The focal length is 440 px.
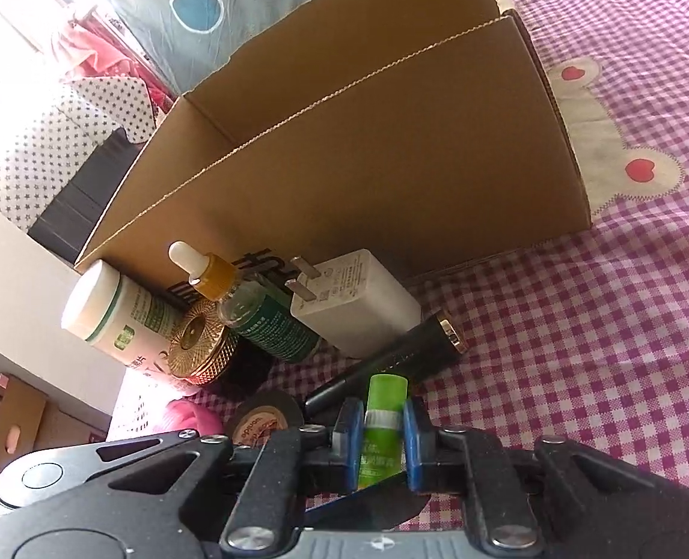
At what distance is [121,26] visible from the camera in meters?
1.464

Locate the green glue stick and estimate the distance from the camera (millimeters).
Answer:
(380,432), 123 millimeters

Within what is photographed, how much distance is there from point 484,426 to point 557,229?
3.60 inches

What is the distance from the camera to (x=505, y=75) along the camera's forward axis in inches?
5.08

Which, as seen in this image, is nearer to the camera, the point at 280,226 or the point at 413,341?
the point at 413,341

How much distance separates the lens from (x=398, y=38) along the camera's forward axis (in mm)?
312

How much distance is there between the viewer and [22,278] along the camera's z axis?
0.825 meters

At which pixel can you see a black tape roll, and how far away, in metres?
(260, 414), 0.224 metres

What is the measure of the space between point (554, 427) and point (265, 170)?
0.492 ft

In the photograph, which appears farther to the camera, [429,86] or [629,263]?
[629,263]

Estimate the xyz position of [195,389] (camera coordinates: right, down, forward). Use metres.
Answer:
(-0.102, 0.073, 0.288)

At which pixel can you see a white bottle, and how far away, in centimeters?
(113, 315), 24.1 centimeters

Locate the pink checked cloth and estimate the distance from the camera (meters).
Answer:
[687,312], 0.132 meters

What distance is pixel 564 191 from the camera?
16.5 cm

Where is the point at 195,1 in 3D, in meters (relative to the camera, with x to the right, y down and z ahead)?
(-0.563, -1.017, 1.357)

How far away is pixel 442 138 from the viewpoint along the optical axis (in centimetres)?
15.4

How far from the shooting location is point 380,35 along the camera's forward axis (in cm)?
31.2

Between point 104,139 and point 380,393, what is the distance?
1.246 metres

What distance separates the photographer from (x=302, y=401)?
0.218 metres

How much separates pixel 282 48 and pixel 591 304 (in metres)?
0.308

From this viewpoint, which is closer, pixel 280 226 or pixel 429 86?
pixel 429 86
